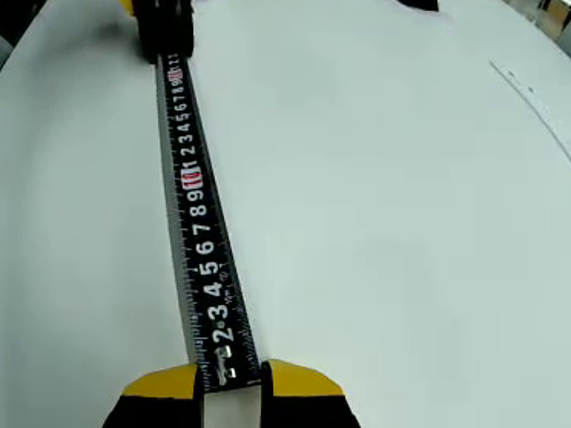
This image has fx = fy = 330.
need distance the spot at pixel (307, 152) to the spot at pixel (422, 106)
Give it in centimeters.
Approximately 11.7 cm.
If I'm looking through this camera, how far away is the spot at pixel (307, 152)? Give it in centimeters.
I'd estimate 19.7 cm.
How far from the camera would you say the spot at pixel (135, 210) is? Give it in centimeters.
It's about 16.2 cm away.
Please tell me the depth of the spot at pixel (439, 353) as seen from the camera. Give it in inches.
5.7 in from the camera.
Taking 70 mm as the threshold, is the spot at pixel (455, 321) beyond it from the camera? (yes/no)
Yes.
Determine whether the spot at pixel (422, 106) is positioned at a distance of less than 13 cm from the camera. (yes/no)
No.
